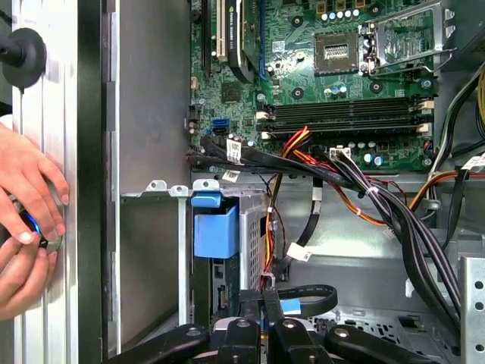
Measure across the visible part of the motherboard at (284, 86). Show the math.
Actual size ≈ 24.2 cm
Edge pixels: (190, 86), (436, 86)
Apparent size = 436 - 190 = 246 px
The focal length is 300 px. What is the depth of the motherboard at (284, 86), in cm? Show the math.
Depth = focal length * actual size / apparent size = 300 * 24.2 / 246 = 29.5 cm
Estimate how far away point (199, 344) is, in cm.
10.0
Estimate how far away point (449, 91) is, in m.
0.28
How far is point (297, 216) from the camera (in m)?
0.32
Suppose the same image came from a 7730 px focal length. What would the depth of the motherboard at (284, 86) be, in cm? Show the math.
Depth = focal length * actual size / apparent size = 7730 * 24.2 / 246 = 760.4 cm
